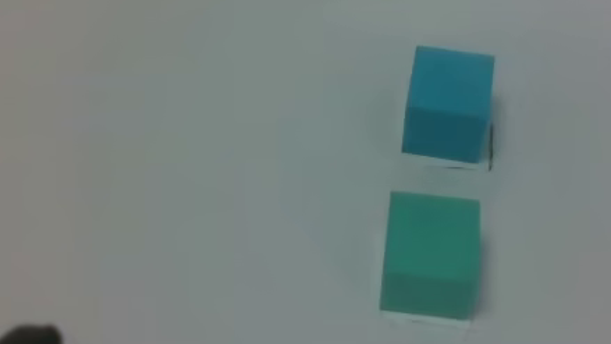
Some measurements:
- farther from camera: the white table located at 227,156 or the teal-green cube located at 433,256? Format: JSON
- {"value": "white table"}
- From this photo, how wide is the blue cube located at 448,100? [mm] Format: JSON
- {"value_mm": 41}
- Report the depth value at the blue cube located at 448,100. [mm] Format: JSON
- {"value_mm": 412}
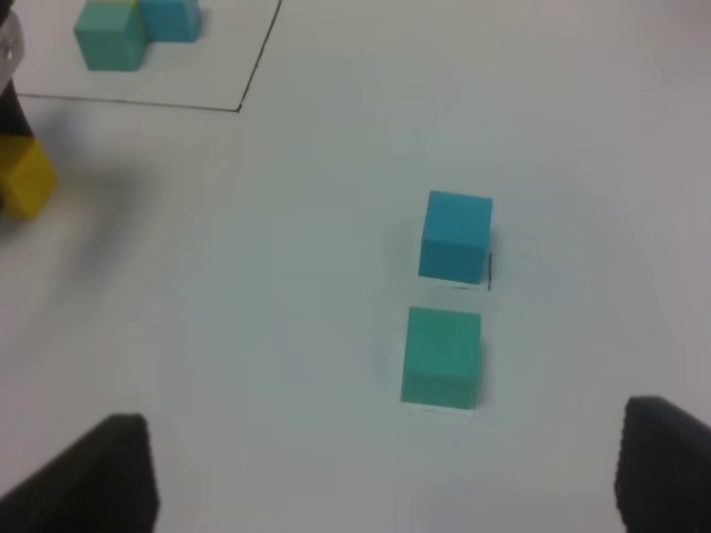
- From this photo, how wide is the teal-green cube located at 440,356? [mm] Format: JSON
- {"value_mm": 41}
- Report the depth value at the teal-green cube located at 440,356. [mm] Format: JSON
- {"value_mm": 360}
